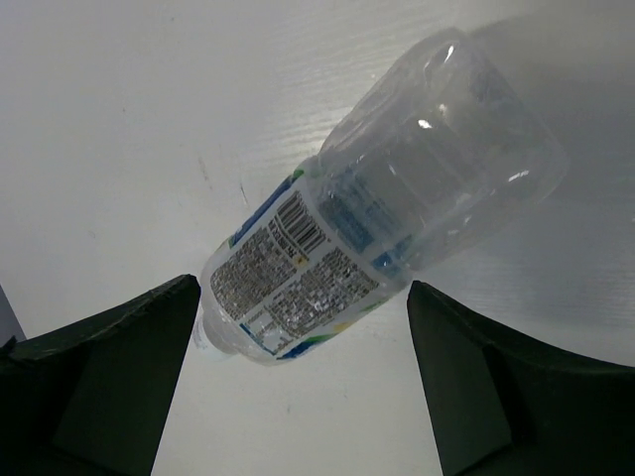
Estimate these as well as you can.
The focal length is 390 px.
What is the depth value of the surface at (307, 165) (inches)? I'd estimate 5.8 in.
In this photo, does the surface at (543, 457) lie less than 6 in from the point the shot was taken from? Yes or no? yes
How far from the surface at (340, 297) is the surface at (437, 254) (inches)? 2.6 in or so.
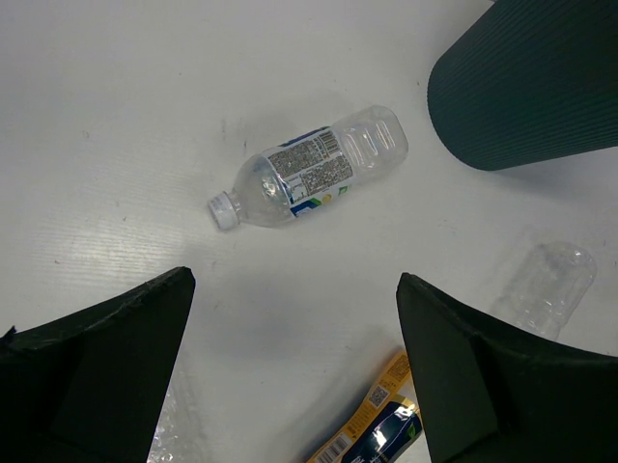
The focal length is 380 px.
What is the depth value of the surface at (32, 374) (inches)? I'd estimate 2.5 in.
In this photo, does the surface at (89, 303) lie less than 20 in from the point the shot was taken from? Yes or no? yes
How far from the surface at (89, 303) is the surface at (238, 61) (inches)? 10.6 in or so.
